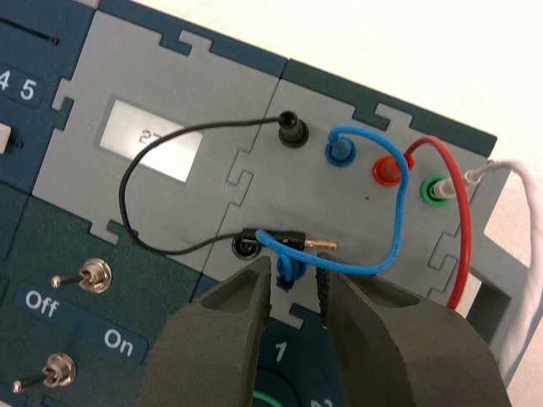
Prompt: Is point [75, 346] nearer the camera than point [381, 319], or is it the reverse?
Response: point [381, 319]

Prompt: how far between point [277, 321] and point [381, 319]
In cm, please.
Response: 9.6 cm

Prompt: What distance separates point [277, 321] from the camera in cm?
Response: 17.2 cm

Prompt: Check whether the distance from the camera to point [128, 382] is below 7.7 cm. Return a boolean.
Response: false

